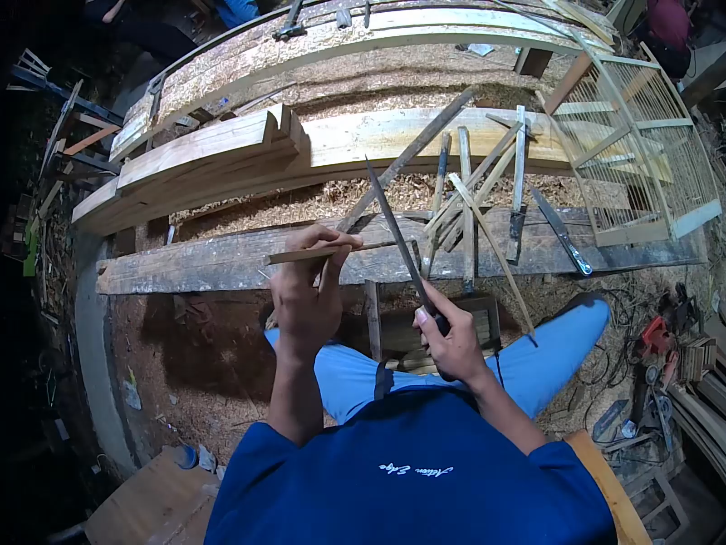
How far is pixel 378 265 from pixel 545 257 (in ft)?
1.008

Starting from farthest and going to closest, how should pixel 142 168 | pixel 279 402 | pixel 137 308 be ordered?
pixel 137 308 → pixel 142 168 → pixel 279 402

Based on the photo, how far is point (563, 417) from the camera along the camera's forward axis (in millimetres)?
782

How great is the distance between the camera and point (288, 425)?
12.35 inches

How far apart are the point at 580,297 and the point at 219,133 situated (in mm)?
847

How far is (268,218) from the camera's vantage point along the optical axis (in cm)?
95.3

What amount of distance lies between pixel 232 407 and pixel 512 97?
1.828m

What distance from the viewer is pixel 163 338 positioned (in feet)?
4.277

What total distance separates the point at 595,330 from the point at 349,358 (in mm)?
547

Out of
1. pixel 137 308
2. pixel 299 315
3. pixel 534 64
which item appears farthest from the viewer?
pixel 137 308

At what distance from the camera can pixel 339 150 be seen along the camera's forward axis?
1.653 ft

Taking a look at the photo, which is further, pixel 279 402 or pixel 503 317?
pixel 503 317

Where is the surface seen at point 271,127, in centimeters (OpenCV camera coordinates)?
(-16.7, -25.7, 43.1)

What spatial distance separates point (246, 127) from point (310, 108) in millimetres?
477

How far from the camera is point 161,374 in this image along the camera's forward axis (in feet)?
4.394

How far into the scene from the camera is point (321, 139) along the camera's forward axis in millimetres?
514

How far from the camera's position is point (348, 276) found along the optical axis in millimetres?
500

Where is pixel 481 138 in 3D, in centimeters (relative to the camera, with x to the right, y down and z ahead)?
(21.7, -25.2, 44.3)

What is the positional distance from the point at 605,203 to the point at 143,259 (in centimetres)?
165.1

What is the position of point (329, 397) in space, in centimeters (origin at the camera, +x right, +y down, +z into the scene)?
(-7.5, 26.8, 55.7)

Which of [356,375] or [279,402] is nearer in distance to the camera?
[279,402]

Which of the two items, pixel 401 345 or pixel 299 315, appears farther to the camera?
pixel 401 345

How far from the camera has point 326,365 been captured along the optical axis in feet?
1.873
